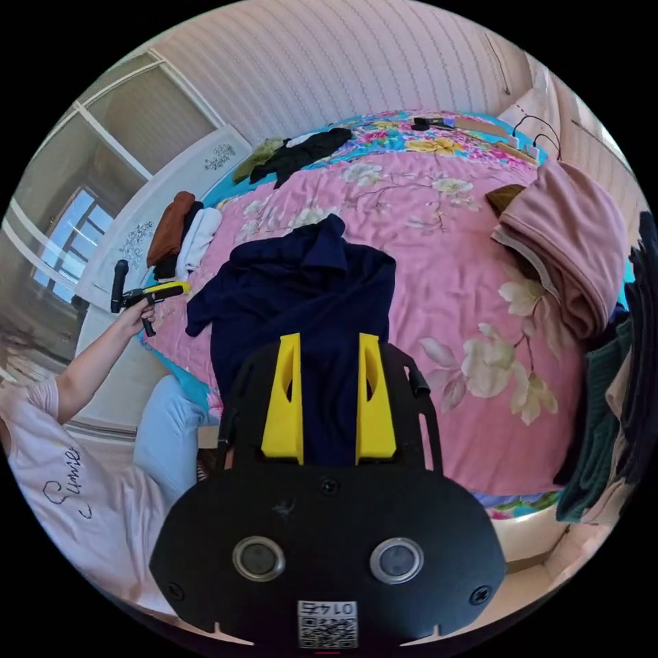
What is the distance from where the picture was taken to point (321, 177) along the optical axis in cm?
47.3

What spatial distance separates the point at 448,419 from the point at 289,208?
60.7 cm

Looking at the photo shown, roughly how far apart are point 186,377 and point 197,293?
0.23 metres

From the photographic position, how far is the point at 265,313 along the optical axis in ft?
1.10

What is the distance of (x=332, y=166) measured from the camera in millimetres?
515

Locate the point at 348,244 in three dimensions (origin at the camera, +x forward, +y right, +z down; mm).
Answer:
(295, 30, -151)

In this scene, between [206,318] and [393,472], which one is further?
[206,318]

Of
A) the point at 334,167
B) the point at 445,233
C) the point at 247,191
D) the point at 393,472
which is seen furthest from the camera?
the point at 247,191

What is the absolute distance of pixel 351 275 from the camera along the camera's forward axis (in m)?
0.28

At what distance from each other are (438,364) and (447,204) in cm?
32.8

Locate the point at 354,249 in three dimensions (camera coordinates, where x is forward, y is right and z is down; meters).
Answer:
(0.284, 0.038, -0.136)

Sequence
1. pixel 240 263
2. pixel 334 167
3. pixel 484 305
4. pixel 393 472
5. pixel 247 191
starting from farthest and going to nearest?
pixel 247 191
pixel 334 167
pixel 240 263
pixel 484 305
pixel 393 472

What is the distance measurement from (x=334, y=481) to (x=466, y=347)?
23.1 cm

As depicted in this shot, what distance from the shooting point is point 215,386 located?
353mm

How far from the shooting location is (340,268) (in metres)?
0.27

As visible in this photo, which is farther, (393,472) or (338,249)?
(338,249)

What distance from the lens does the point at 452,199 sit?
28.8cm

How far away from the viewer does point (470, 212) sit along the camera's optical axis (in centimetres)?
26.5

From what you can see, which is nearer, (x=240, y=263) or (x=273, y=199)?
(x=240, y=263)

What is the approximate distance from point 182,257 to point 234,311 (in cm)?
43.0

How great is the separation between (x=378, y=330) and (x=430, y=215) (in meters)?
0.26

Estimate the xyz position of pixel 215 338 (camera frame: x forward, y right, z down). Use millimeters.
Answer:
(367, -246, 5)

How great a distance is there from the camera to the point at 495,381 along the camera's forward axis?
0.17 meters
